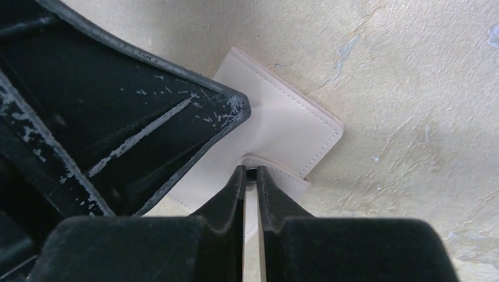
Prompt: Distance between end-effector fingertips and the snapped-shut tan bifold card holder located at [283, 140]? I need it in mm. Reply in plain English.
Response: Estimated at 27 mm.

